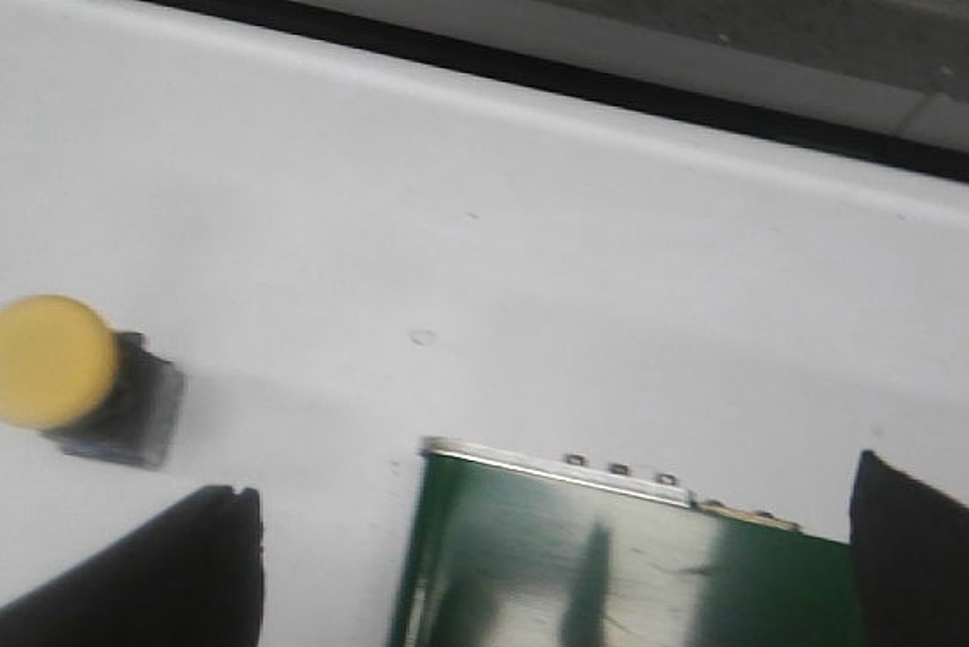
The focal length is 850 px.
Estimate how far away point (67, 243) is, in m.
0.323
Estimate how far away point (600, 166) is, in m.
0.358
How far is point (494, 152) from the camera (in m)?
0.354
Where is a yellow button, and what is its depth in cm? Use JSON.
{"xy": [54, 347], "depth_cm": 24.0}
